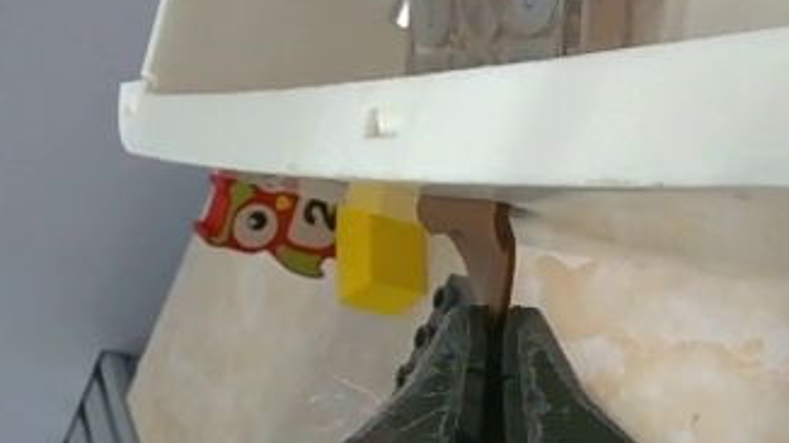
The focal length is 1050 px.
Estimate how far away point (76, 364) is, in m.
0.679
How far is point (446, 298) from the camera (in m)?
0.373
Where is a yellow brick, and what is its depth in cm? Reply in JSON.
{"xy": [381, 245], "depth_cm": 39.4}
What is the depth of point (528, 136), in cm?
11.8
